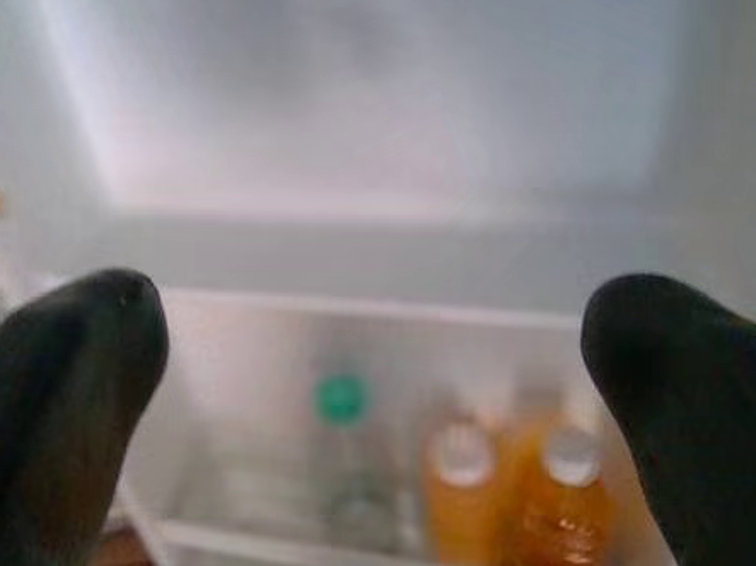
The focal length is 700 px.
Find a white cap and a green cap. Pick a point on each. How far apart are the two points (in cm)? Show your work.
White cap: pixel (572, 452), depth ~ 41.8 cm
Green cap: pixel (340, 396), depth ~ 44.7 cm
Gap across the image ~ 14.3 cm
Depth gap = 44.7 - 41.8 = 2.9 cm
Total distance = sqrt(gap across the image**2 + depth gap**2) = sqrt(14.3**2 + 2.9**2) = 14.6 cm
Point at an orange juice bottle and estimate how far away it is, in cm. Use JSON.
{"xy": [560, 525], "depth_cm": 41.9}
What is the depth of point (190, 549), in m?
0.503
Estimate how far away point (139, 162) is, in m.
0.370
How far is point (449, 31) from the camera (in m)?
0.290
